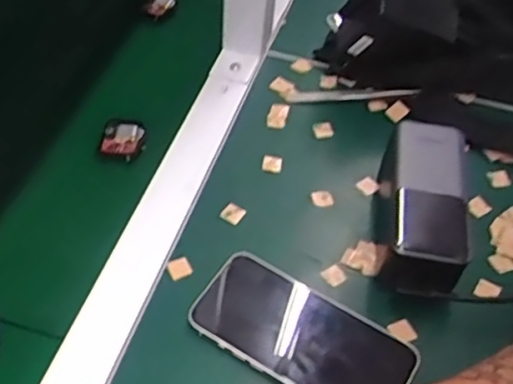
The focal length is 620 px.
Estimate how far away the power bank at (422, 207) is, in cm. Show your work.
Edge pixels: (420, 122), (418, 293)
Actual size ≈ 12.7 cm
Size in pixels = √((420 - 418)² + (293 - 122)²) = 171 px
Distance = focal length · actual size / size in pixels = 620 · 12.7 / 171 = 46.0 cm
